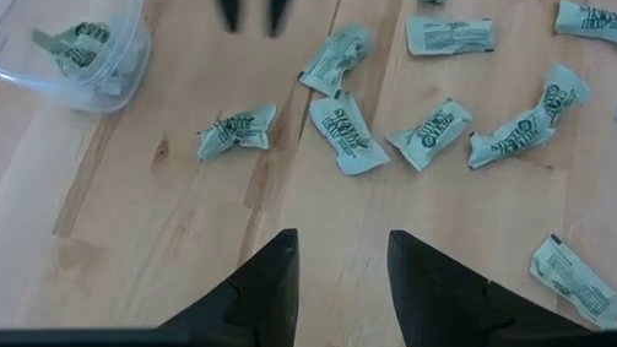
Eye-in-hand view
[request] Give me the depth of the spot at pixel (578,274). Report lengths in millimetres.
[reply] About 234mm.
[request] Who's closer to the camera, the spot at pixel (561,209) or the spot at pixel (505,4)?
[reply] The spot at pixel (561,209).
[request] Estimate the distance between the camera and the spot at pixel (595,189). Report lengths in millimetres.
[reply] About 252mm.
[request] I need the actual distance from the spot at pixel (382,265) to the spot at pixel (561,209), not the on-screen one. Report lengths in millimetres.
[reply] About 120mm.
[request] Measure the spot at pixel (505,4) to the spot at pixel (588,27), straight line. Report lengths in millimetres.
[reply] About 58mm.
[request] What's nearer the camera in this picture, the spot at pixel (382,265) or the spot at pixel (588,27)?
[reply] The spot at pixel (382,265).
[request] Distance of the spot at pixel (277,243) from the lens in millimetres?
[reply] About 95mm.
